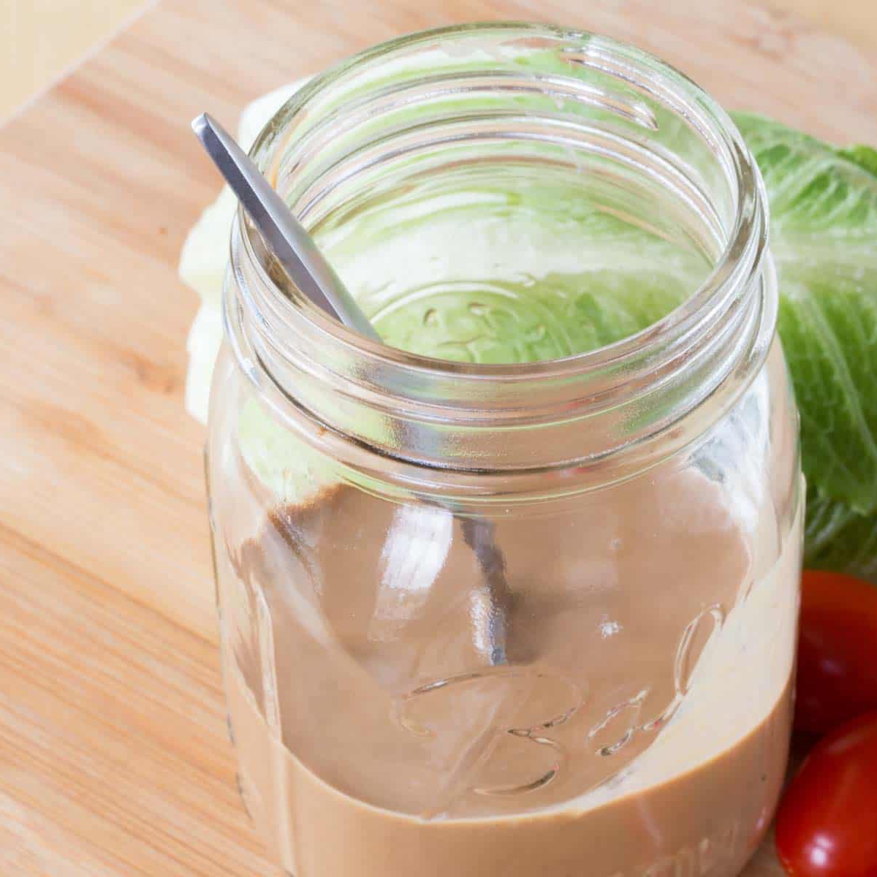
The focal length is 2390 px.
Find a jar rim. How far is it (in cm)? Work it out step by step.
Position in the image: (528, 389)
Endpoints: (228, 287), (765, 240)
Size in the image = √((765 − 228)² + (287 − 240)²) = 539 px
Physical size ≈ 7.6 cm
Depth = focal length × physical size ÷ size in the image = 2390 × 7.6 ÷ 539 = 33.7 cm
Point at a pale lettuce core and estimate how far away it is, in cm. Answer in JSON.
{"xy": [851, 333], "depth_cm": 46.9}
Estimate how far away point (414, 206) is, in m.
0.40
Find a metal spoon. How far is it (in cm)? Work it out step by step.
Position in the image: (346, 314)
Endpoints: (208, 113), (504, 661)
Size in the image = √((504 − 208)² + (661 − 113)²) = 623 px
Physical size ≈ 8.9 cm
Depth = focal length × physical size ÷ size in the image = 2390 × 8.9 ÷ 623 = 34.1 cm
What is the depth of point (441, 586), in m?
0.36
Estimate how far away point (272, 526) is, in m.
0.37
